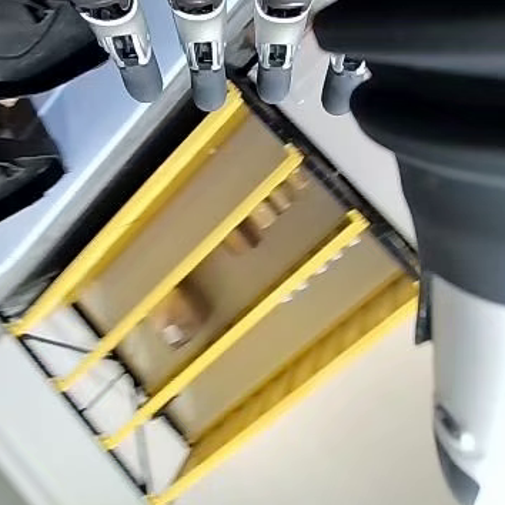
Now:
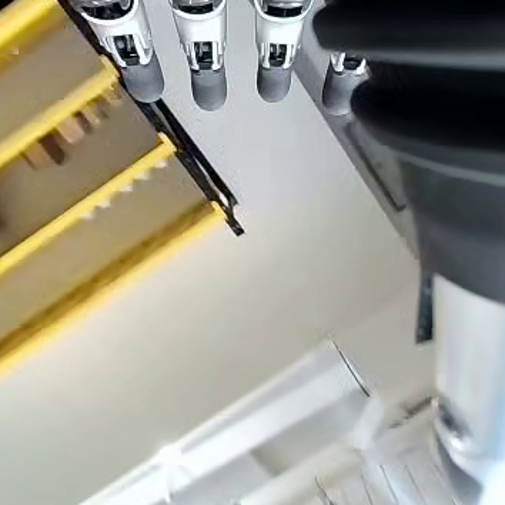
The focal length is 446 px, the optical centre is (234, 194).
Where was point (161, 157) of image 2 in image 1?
[354, 236]
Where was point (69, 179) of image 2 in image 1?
[266, 262]
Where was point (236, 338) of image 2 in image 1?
hidden
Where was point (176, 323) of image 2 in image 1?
[388, 413]
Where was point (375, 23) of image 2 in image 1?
on the gripper
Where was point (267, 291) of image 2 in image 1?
hidden
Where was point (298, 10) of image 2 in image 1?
on the gripper
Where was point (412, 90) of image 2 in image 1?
on the gripper
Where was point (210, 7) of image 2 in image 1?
on the gripper
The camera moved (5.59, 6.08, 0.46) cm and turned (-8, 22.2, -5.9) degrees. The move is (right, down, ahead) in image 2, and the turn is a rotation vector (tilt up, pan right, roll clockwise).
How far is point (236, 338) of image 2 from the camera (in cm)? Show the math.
Same point in image 1: hidden, so can't triangulate
Depth ≈ 217.6 cm
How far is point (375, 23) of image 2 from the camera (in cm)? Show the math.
Same point in image 1: it moves with the camera, so can't triangulate
Depth ≈ 6.5 cm
